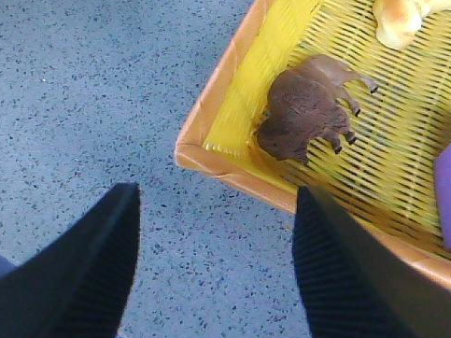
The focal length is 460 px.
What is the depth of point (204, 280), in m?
0.282
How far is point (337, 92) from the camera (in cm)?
31.1
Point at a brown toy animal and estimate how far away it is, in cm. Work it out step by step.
Pixel: (305, 110)
Endpoints: (269, 92), (349, 127)
Size in the image = √((349 - 269)² + (127 - 92)²) = 87 px
Physical size ≈ 5.6 cm
Distance from the camera = focal length · physical size / size in the image = 460 · 5.6 / 87 = 29.6 cm
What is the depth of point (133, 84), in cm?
33.8
